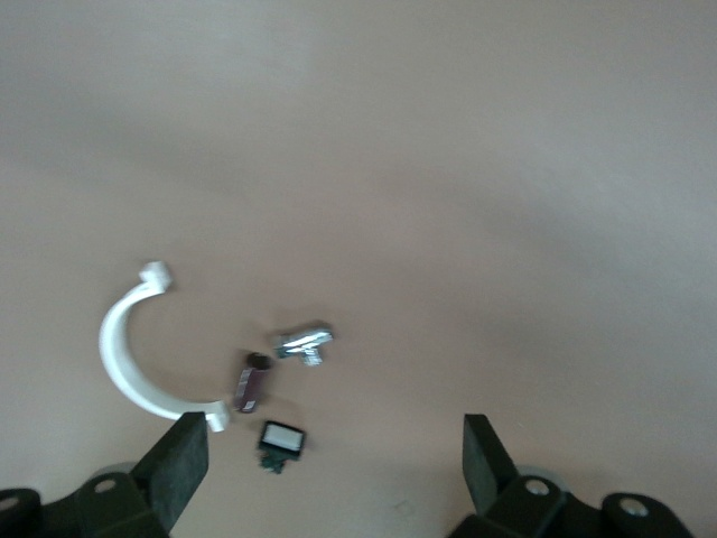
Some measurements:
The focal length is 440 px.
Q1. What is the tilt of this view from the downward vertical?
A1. ~20°.

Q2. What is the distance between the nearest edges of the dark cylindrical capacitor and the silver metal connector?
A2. ~17 mm.

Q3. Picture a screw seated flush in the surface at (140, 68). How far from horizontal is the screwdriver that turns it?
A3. ~90°.

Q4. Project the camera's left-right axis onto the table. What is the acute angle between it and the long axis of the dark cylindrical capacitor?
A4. ~69°.

